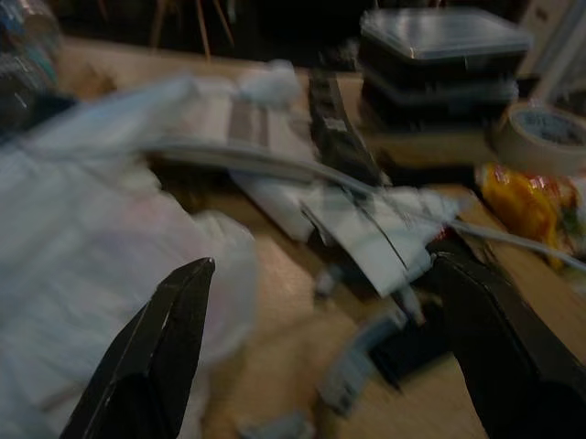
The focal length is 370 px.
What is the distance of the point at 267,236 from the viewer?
244mm

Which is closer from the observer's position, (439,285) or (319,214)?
(439,285)

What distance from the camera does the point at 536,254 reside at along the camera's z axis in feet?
0.754

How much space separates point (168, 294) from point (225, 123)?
0.769 ft

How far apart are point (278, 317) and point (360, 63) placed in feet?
0.947

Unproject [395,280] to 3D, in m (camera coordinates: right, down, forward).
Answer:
(0.056, 0.036, 0.206)

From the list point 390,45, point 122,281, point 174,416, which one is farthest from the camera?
point 390,45

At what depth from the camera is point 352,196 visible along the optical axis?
24.6cm

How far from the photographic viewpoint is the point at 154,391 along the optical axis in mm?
67

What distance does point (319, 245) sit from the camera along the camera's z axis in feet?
0.803

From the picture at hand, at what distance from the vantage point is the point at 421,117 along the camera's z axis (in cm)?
39.2

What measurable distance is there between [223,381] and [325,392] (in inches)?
1.82

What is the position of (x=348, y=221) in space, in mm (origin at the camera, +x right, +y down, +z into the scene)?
(34, 4, 230)

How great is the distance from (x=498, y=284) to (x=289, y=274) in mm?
149

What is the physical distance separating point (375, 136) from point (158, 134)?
0.682 feet

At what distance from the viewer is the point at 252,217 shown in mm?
258

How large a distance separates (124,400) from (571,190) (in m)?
0.307

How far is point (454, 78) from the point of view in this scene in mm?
365

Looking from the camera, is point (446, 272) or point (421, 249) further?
point (421, 249)

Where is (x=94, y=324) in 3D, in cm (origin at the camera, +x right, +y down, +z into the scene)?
(-8.1, 4.4, 15.0)

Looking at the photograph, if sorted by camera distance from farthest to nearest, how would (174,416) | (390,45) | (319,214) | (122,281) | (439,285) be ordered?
1. (390,45)
2. (319,214)
3. (122,281)
4. (439,285)
5. (174,416)

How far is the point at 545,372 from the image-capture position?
62 millimetres

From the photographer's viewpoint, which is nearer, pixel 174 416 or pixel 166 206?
pixel 174 416
